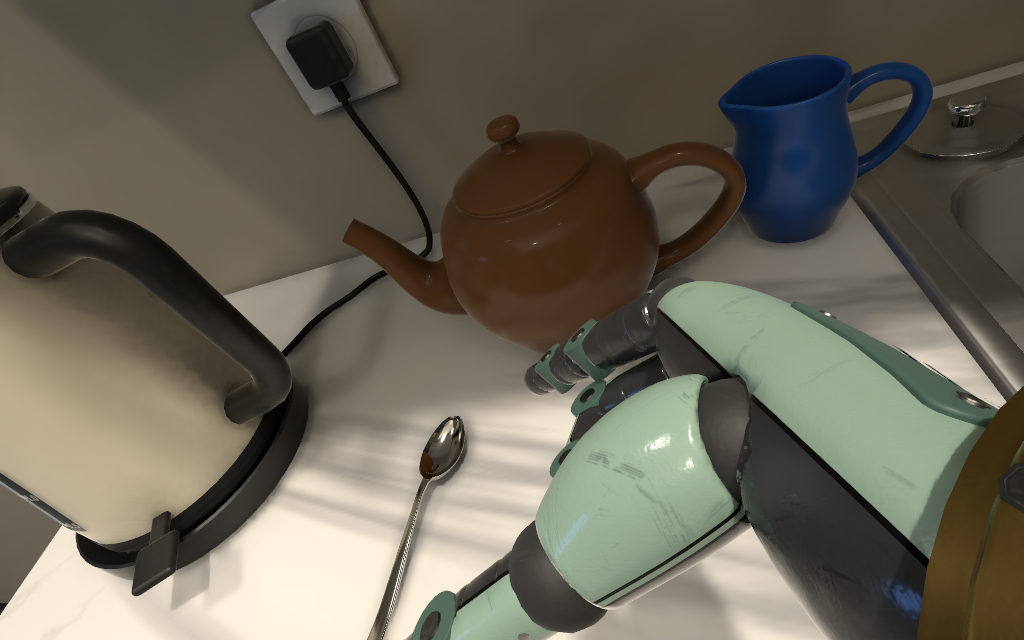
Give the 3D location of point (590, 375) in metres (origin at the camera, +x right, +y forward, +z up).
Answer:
(0.023, 0.155, -0.016)

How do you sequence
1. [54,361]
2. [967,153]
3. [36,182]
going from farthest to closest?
[36,182]
[967,153]
[54,361]

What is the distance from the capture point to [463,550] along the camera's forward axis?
0.283 meters

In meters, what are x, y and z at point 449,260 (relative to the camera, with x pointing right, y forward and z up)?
(-0.038, 0.315, 0.036)

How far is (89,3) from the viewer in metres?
0.410

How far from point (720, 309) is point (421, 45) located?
40.5cm

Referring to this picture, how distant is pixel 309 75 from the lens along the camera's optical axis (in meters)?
0.402

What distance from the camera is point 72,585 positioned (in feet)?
1.223

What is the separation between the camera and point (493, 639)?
91mm

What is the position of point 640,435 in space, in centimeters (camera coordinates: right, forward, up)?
(1.9, 7.6, -1.7)

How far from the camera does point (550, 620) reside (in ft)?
0.277

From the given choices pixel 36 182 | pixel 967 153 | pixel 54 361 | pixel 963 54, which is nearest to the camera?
pixel 54 361

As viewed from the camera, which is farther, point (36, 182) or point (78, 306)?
point (36, 182)

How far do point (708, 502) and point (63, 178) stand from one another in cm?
67.7

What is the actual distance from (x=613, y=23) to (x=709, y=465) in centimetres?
41.1

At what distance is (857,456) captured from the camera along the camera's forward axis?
0.055 metres

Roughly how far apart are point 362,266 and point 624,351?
0.458m

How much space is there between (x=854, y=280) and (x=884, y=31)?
0.719ft

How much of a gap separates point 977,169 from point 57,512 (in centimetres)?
61.2

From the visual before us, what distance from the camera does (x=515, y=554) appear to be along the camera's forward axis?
0.299 ft

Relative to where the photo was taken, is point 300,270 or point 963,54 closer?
point 963,54

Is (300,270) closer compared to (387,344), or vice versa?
(387,344)

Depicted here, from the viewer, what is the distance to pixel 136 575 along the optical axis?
30.0 centimetres
